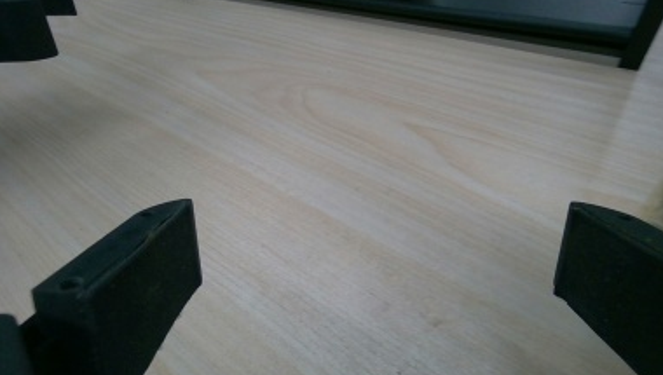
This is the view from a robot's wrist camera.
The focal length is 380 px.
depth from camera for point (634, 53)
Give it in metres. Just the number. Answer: 0.197
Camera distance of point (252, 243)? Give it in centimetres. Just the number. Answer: 15.9
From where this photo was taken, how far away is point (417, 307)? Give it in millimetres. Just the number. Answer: 131
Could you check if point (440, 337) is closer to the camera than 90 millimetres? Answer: No
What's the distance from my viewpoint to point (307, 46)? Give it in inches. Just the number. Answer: 10.6
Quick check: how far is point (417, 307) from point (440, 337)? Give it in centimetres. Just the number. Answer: 1.2
